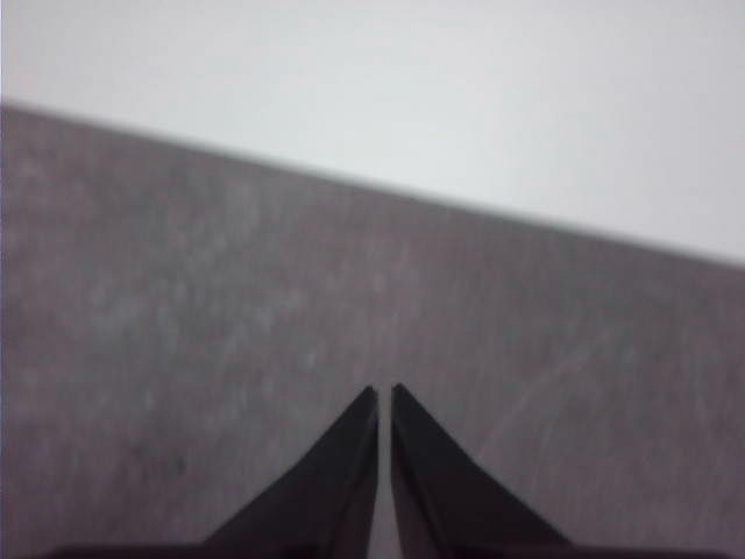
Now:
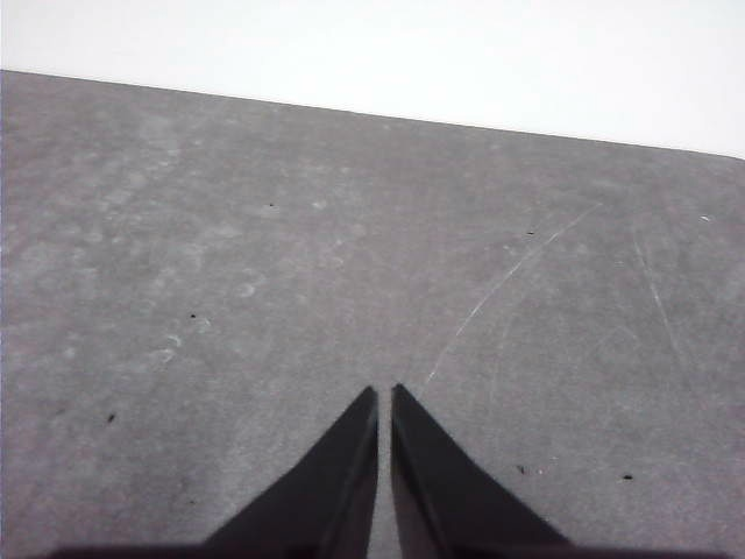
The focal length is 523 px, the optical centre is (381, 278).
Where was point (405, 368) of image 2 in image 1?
hidden
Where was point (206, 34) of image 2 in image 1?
[296, 113]
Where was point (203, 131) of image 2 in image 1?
[281, 198]
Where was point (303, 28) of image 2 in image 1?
[383, 116]
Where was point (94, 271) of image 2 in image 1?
[178, 323]
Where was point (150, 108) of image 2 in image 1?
[237, 173]
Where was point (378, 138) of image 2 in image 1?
[440, 220]
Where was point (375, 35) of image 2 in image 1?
[447, 128]
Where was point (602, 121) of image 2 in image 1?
[659, 228]
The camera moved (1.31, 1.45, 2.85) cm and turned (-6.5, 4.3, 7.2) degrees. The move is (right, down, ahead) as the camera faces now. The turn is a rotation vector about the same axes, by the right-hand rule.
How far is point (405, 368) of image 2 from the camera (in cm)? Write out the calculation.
Match in image 1: hidden, so can't triangulate
Estimated depth ≈ 30.1 cm
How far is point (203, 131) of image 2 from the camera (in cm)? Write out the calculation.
Match in image 1: (281, 198)
Lens distortion: small
With the camera's turn undone = (281, 198) rotated by (6.5, -4.3, -7.2) degrees = (223, 150)
Disparity in x = 223 - 203 = 20 px
Pixels from centre = 223 - 381 = -158 px
Depth = (focal length * move right - pixels from centre * move ahead) / disparity = (523 * 1.31 - (-158) * 2.85) / 20 = (685.13 - (-450.3)) / 20 = 1135.43 / 20 = 56.8 cm
